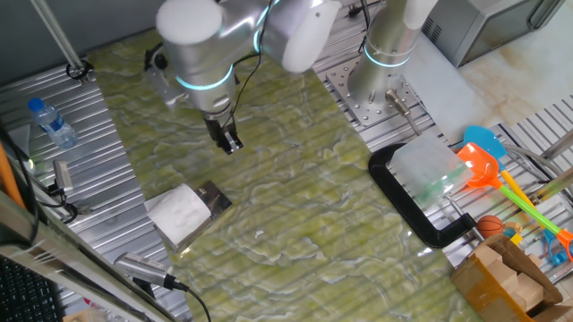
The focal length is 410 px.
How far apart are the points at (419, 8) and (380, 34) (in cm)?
13.2
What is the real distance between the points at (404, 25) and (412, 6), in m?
0.07
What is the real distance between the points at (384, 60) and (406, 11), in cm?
17.0
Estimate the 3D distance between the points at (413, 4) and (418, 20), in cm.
7.0
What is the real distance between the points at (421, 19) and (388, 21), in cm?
7.4
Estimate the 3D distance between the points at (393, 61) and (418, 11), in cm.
17.6
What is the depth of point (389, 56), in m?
1.05
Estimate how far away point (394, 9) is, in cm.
93.5
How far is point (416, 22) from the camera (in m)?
0.95
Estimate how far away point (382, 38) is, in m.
1.01
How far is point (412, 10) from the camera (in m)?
0.90
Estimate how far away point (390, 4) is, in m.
0.94
